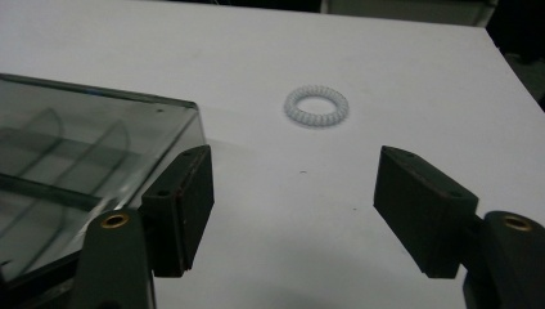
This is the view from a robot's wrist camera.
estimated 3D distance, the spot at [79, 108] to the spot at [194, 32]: 21.1 cm.
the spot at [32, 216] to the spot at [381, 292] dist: 19.5 cm.
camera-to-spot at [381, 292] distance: 13.1 cm.
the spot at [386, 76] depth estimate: 27.2 cm.
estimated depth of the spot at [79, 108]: 18.6 cm.
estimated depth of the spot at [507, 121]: 22.1 cm.
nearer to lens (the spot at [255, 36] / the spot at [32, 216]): The spot at [32, 216].
